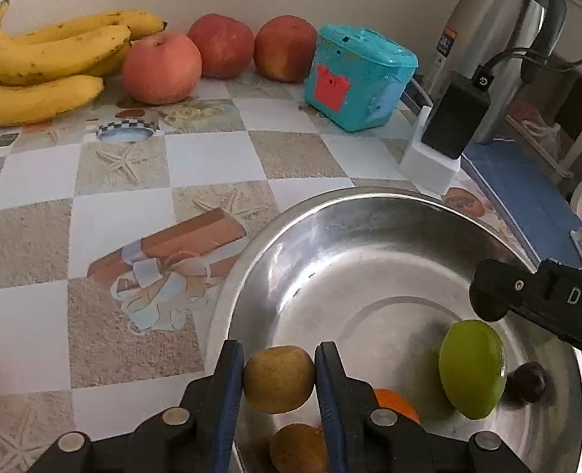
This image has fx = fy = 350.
Would the bowl near 326,223 be more than 11 cm from the camera in this shot?
A) Yes
B) No
=> A
How far away from the viewer does the surface at 410,41 sit?
A) 81.3 cm
B) 25.8 cm
C) 45.8 cm
D) 14.5 cm
=> C
What's the depth of the surface at 78,314 in this frame?
A) 14.9 cm
B) 22.3 cm
=> A
